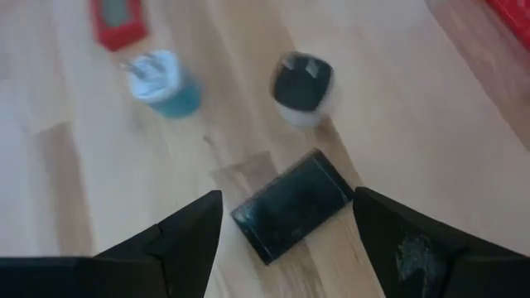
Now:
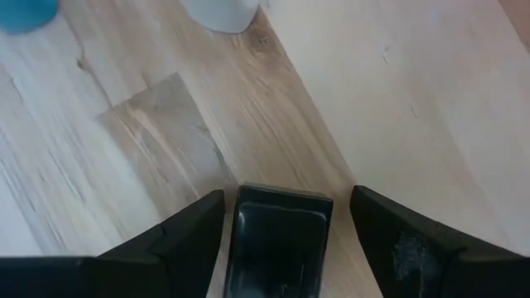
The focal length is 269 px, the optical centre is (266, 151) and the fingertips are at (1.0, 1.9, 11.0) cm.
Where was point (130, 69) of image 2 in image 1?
[237, 146]
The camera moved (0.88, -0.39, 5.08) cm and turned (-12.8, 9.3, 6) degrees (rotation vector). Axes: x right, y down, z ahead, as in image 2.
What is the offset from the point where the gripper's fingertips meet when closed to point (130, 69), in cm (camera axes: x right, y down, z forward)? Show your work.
In image 1: (237, 146)
Lens distortion: small
Corrected for the turn = (237, 146) rotated by (12.8, -9.3, -6) degrees = (186, 89)
Parallax in x = 186 - 130 = 56 px
Pixels from centre = 186 - 266 = -80 px
Depth = (focal length * move right - pixels from centre * move ahead) / parallax = (269 * 0.88 - (-80) * 5.08) / 56 = (236.72 - (-406.4)) / 56 = 643.12 / 56 = 11.5 cm
Right of the camera = (x - centre x) * depth / focal length = (130 - 266) * 11.5 / 269 = -5.8 cm
Down from the camera = (y - centre y) * depth / focal length = (69 - 151) * 11.5 / 269 = -3.5 cm
From the fingertips = (right, down, depth) - fingertips = (-5.8, -3.5, 11.5) - (1.0, 1.9, 11.0) = (-6.8, -5.4, 0.5) cm
Would closing now pinch that exact spot? no
